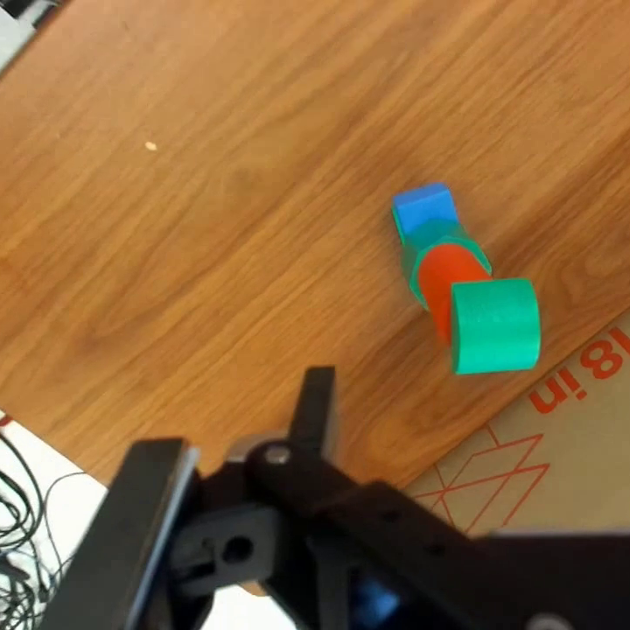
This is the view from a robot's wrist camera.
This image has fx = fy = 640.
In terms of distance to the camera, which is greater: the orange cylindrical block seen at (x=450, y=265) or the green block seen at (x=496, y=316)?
The orange cylindrical block.
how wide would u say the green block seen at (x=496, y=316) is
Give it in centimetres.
Approx. 3.1 cm.
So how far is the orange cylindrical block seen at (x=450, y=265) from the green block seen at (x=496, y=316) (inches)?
Approx. 2.0 in.
